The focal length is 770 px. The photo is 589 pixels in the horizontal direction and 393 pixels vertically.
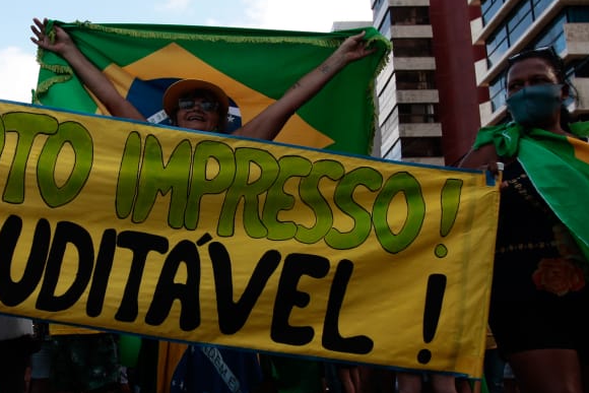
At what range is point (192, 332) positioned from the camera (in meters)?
2.75

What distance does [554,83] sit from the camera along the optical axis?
2.92 m

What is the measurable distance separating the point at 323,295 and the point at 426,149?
5141 cm

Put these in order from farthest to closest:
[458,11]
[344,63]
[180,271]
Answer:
[458,11]
[344,63]
[180,271]

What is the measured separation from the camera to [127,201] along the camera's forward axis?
2.86m

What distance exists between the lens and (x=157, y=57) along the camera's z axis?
452cm

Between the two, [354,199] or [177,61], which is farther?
[177,61]

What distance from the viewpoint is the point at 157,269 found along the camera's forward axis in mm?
2786

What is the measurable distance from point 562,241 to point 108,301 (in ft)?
5.14

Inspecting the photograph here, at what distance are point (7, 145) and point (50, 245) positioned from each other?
0.41 m

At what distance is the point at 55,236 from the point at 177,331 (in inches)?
22.1

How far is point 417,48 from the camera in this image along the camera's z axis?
54.9 meters

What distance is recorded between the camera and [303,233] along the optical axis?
9.79 ft

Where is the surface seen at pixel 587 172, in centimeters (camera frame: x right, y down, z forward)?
(98, -8, 279)

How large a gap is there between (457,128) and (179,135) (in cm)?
5102

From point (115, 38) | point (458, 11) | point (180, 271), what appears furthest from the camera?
point (458, 11)

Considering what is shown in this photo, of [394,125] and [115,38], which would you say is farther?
[394,125]

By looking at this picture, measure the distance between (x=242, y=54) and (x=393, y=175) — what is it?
1838mm

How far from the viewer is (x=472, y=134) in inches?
1927

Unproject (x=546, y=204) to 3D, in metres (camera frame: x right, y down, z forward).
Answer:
(0.83, 0.03, 2.72)

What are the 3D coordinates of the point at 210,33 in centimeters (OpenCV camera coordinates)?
(-51, -97, 461)

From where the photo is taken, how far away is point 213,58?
4.62 meters

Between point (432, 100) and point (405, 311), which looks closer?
point (405, 311)
